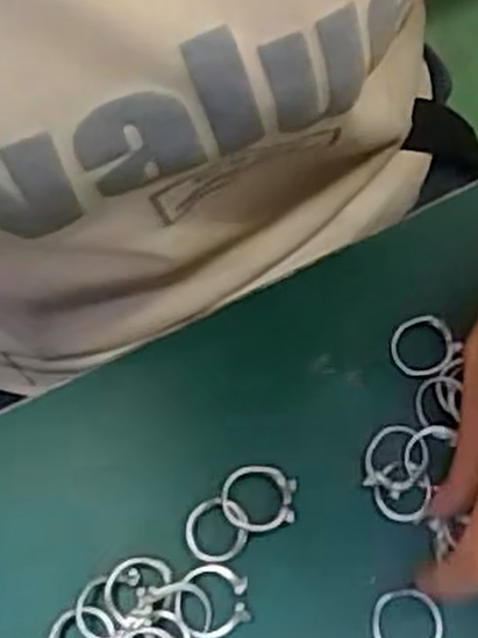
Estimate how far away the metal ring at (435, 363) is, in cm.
32.7
